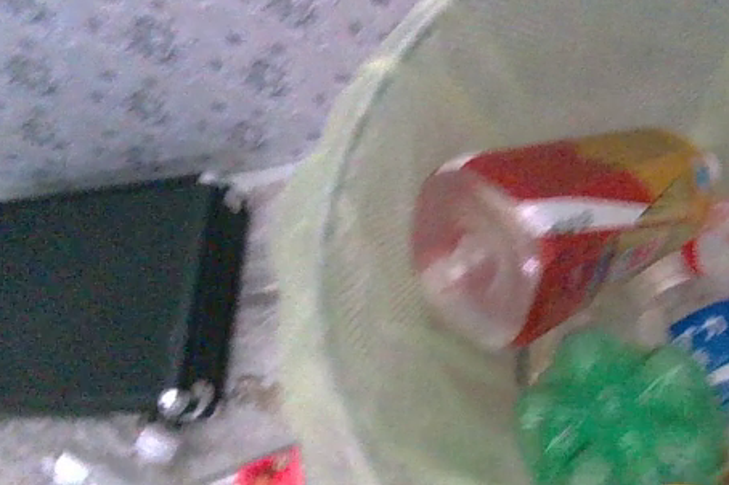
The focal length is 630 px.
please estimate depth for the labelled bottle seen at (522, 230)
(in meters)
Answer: I'd say 0.217 meters.
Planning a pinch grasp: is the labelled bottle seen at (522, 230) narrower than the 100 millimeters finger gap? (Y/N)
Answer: Y
